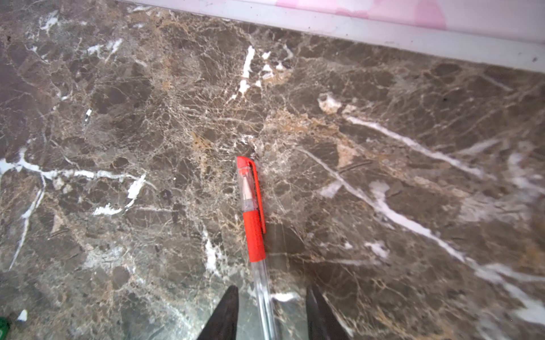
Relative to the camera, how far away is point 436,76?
0.122 m

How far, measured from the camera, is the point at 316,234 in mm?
122

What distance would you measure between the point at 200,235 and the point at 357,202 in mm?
110

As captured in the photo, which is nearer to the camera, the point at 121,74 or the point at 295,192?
the point at 295,192

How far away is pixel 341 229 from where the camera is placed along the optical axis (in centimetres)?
11.9

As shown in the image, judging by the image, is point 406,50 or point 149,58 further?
point 149,58

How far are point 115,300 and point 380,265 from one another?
19.0 centimetres

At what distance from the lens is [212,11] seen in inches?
6.91

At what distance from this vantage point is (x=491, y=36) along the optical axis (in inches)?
4.91

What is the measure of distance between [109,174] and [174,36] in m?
0.131

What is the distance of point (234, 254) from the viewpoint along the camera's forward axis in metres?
0.131

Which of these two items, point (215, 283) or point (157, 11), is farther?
point (157, 11)

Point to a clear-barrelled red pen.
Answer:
[254,235]

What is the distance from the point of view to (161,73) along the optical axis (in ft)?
0.570

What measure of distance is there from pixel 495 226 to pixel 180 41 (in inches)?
10.12

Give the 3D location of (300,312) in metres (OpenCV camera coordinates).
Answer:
(0.018, 0.081, 0.117)

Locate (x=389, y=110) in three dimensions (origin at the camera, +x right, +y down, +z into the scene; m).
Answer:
(0.078, -0.036, 0.125)

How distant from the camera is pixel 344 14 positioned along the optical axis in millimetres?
150
